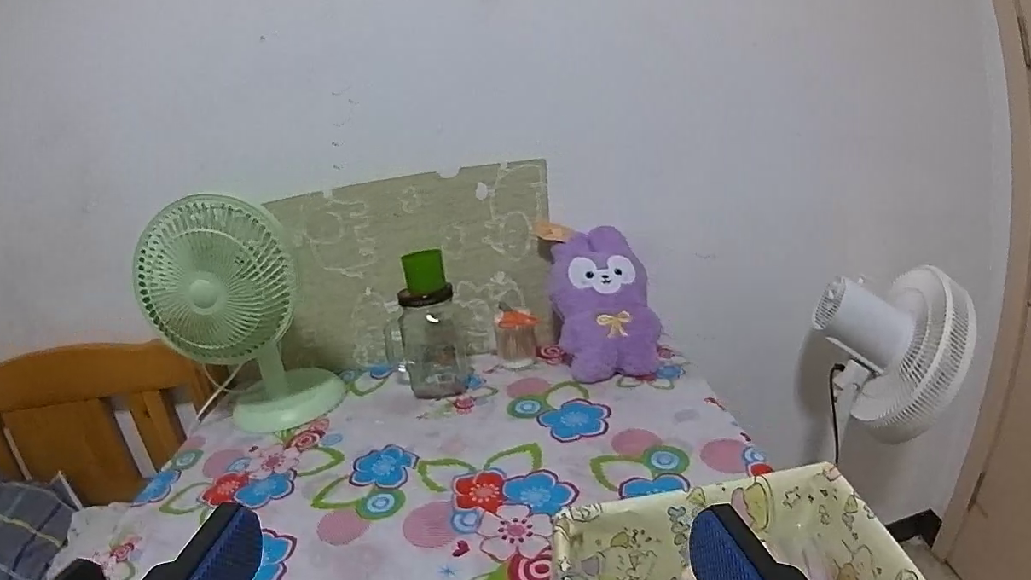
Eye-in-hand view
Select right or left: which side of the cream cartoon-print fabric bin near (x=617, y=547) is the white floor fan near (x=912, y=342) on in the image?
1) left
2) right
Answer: 2
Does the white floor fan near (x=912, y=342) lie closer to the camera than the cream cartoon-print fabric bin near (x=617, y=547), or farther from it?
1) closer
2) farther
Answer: 2
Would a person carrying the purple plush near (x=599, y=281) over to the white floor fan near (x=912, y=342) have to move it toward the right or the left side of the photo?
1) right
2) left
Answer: 1
